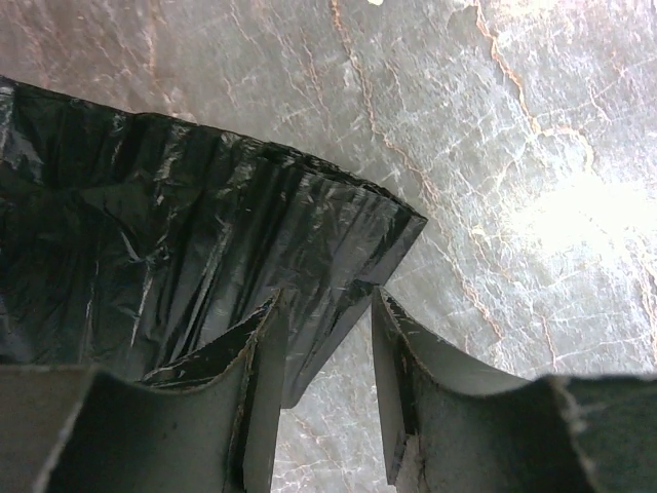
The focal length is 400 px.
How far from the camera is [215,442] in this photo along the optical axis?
5.7cm

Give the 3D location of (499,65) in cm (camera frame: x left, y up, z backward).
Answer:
(-6.0, 6.6, -14.4)

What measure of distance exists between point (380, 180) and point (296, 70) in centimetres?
5.7

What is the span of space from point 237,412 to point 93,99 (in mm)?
189

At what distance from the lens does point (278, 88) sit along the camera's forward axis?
0.169 m

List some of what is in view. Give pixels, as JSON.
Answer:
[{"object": "bag", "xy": [154, 236]}]

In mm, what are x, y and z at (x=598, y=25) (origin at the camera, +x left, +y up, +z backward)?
(-88, 74, -133)

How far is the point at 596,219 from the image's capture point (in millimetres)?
152

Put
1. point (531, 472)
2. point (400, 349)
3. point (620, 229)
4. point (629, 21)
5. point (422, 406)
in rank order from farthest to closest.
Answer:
point (620, 229)
point (629, 21)
point (400, 349)
point (422, 406)
point (531, 472)

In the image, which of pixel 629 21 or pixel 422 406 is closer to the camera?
pixel 422 406

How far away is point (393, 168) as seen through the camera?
0.546 feet

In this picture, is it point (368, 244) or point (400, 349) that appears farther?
point (368, 244)

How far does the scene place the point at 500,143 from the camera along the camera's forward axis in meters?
0.153

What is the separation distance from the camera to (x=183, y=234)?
0.649 feet

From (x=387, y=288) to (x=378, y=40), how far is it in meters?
0.103

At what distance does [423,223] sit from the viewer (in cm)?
17.0

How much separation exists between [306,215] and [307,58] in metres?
0.065

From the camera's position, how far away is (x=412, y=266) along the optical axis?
178mm
